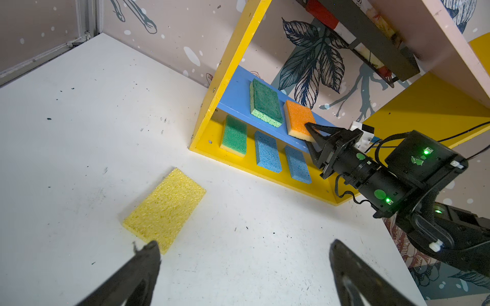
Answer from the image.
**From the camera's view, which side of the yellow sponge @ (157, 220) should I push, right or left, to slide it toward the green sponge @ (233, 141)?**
Left.

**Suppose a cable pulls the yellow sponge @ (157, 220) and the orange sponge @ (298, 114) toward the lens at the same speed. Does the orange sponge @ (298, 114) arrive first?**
No.

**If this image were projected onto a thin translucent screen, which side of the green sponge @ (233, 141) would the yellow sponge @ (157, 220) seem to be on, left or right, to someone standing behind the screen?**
Right.

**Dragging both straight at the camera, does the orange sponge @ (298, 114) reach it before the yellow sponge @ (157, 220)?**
No.

